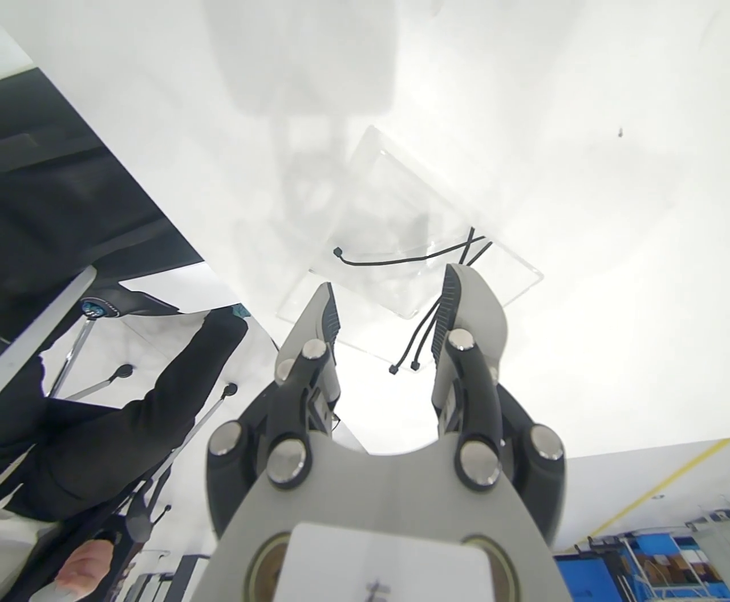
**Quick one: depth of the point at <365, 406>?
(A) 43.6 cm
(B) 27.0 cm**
B

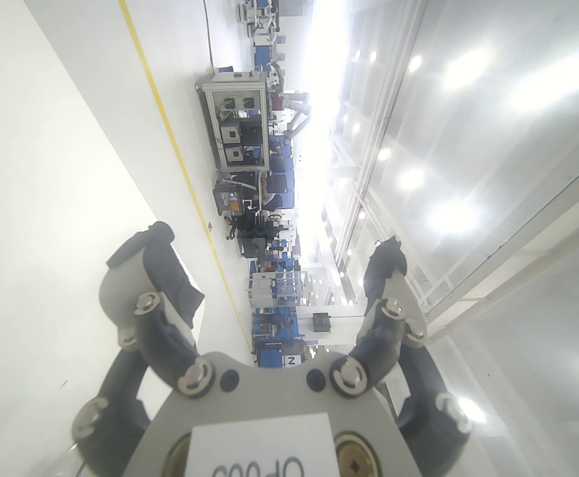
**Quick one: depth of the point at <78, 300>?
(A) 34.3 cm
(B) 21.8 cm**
A

